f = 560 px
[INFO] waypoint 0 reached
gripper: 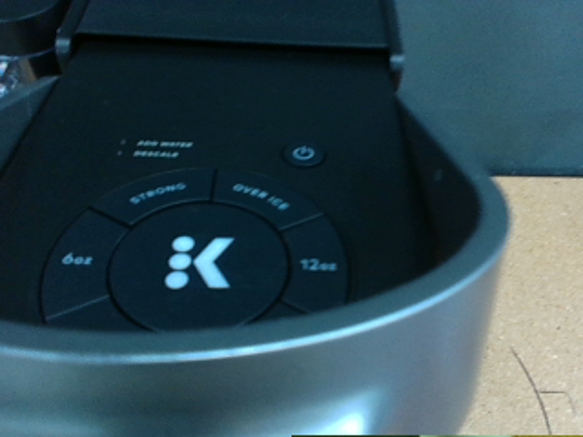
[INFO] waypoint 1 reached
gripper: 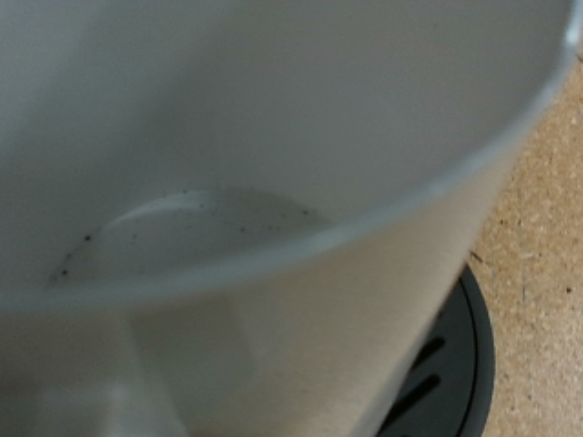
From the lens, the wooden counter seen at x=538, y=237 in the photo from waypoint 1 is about 21.3 cm away.
